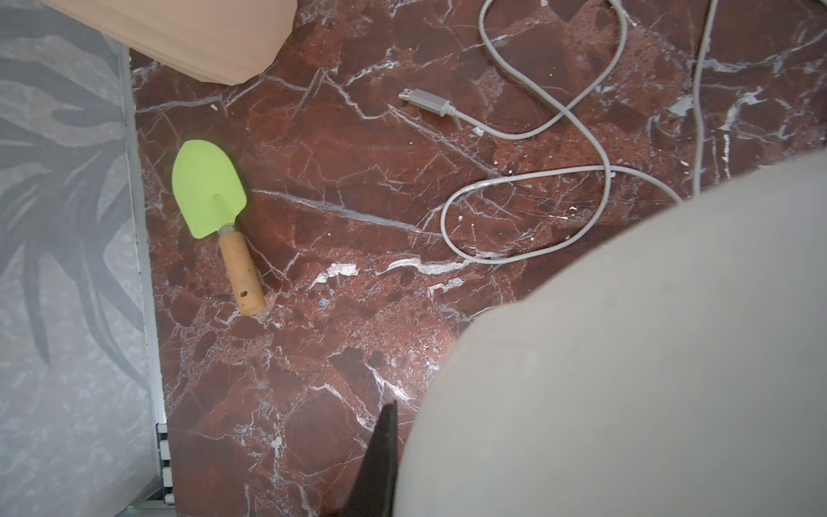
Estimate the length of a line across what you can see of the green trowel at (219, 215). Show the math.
Real size ≈ 19.5 cm
Opposite edges: (186, 141), (262, 310)
Apparent size = √((262 − 186)² + (310 − 141)²) = 185 px
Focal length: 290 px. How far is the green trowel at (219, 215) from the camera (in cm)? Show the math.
Distance = focal length × real size / apparent size = 290 × 19.5 / 185 = 30.6 cm
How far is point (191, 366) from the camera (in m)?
0.318
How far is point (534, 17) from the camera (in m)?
0.268
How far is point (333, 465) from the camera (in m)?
0.298
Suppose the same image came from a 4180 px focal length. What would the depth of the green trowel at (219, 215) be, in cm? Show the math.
Distance = focal length × real size / apparent size = 4180 × 19.5 / 185 = 440.6 cm
